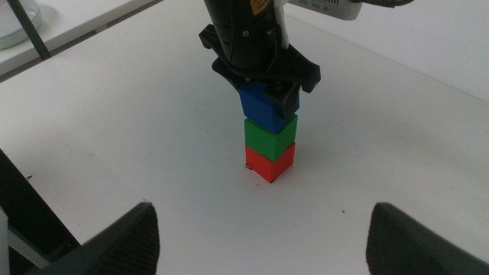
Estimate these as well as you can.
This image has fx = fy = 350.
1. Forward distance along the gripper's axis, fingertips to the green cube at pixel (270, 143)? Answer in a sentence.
That'd be 29.7cm.
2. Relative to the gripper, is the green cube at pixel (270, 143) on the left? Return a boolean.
false
